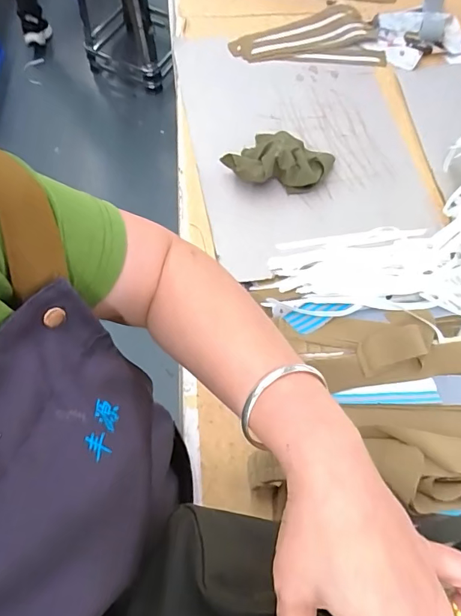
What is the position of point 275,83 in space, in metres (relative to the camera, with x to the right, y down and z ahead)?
(0.083, -0.409, 0.792)

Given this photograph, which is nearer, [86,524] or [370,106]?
[86,524]

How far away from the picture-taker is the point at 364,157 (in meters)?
0.738

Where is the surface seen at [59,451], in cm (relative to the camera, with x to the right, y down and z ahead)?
(-8.8, 7.4, 22.1)

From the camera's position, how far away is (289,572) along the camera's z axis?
0.709 feet

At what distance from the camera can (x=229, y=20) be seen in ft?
2.917

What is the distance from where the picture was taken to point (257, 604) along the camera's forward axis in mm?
275

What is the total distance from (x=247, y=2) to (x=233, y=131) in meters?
0.291

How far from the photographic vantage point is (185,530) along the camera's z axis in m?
0.312

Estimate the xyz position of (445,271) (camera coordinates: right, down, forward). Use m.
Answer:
(0.296, -0.049, 0.597)

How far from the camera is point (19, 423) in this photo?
208mm

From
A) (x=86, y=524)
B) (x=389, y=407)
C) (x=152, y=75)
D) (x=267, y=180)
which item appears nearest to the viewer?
(x=86, y=524)

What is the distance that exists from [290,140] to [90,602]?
2.162 ft

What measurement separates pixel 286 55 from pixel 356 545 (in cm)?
87.1

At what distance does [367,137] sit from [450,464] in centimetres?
54.1

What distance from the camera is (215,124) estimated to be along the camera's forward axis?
841mm

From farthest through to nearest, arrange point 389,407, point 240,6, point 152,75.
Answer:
point 152,75 → point 240,6 → point 389,407

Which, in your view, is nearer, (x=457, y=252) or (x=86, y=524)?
(x=86, y=524)

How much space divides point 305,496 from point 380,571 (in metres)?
0.045

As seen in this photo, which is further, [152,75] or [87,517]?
[152,75]

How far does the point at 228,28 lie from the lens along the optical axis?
90.0 cm

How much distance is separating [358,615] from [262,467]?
31.6 centimetres

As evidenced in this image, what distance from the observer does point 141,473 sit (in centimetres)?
26.0
